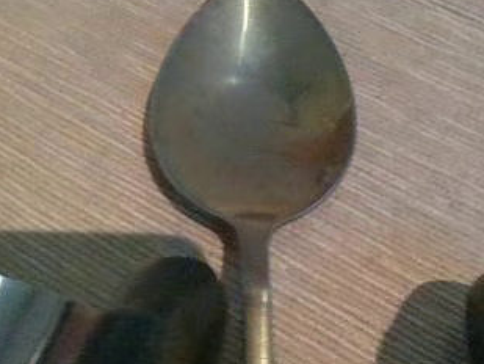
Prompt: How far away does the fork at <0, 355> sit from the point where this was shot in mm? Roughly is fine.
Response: 110 mm

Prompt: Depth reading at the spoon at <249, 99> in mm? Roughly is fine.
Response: 139 mm

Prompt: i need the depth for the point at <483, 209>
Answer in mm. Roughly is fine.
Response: 122 mm

